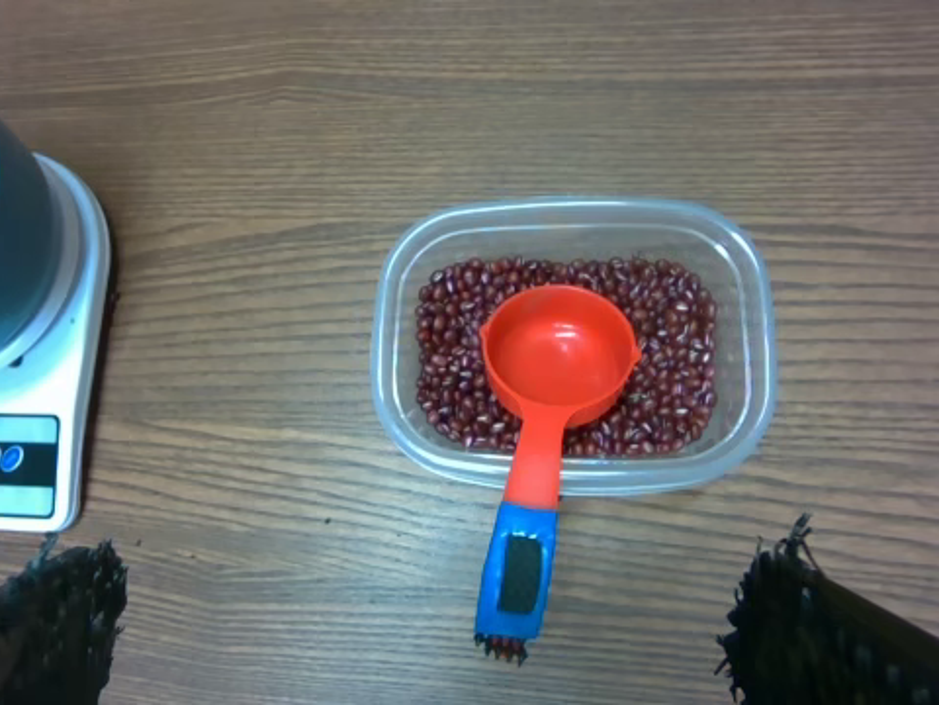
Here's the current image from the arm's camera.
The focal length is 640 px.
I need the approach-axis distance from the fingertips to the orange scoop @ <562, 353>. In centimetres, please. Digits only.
19.6
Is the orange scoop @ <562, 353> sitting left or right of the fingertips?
right
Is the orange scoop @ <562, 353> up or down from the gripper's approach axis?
down
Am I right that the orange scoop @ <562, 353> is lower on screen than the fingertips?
no
